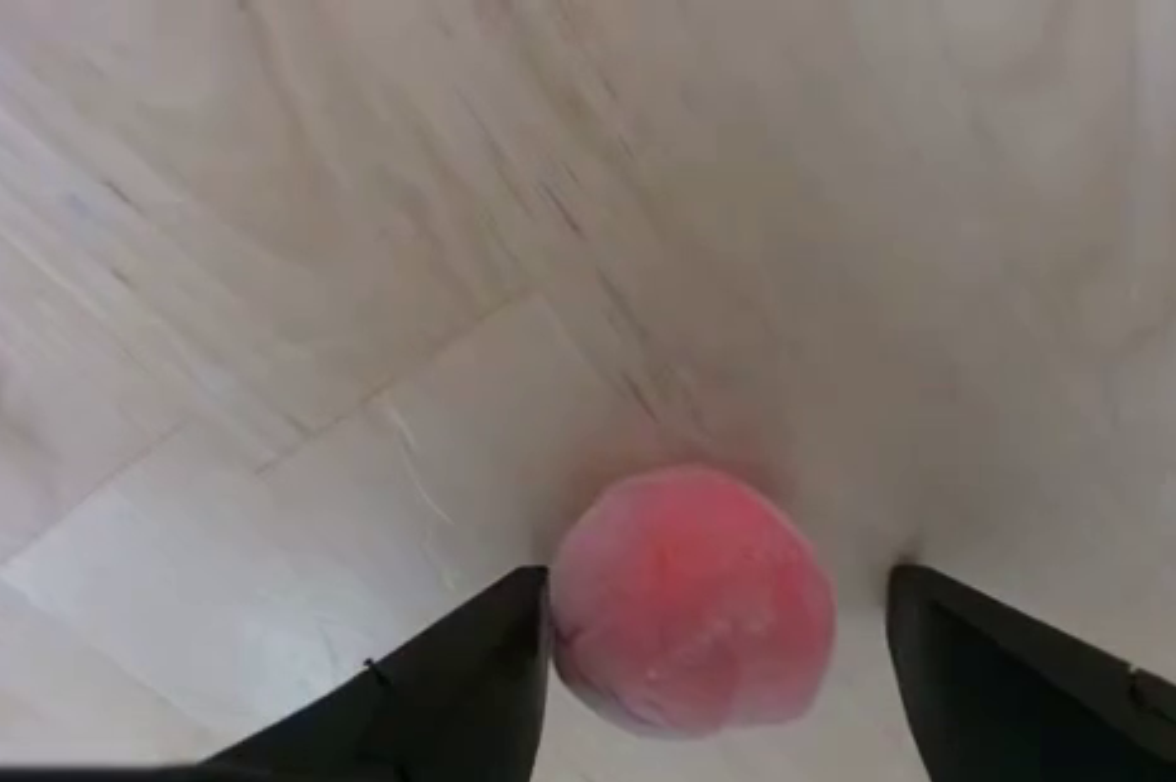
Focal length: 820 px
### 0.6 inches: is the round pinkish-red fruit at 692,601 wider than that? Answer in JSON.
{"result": true}

